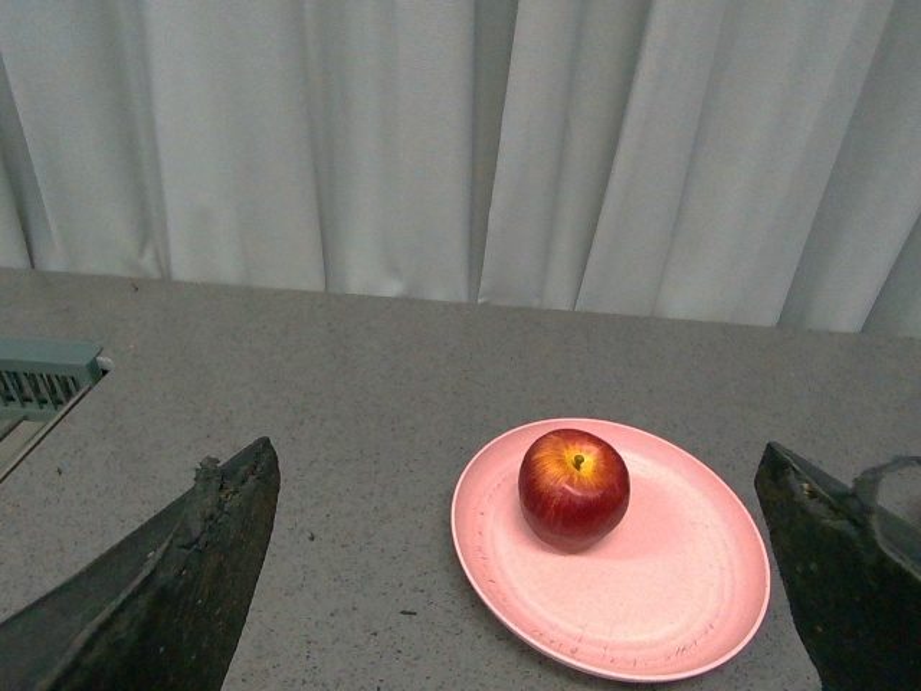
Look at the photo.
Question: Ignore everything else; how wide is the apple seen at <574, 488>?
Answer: I'd estimate 81 mm.

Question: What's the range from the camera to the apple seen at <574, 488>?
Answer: Maybe 387 mm.

